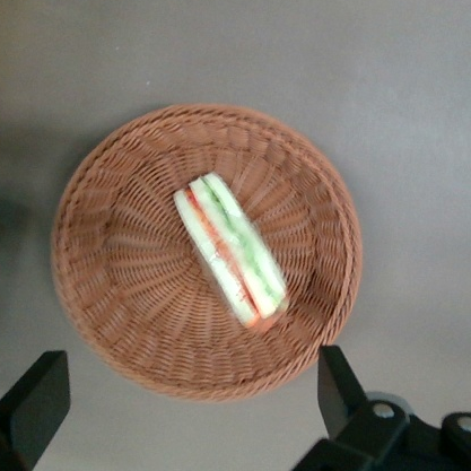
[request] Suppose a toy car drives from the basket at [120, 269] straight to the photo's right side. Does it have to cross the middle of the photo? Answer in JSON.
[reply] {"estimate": "yes"}
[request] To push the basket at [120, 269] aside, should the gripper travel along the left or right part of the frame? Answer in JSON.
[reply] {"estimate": "left"}
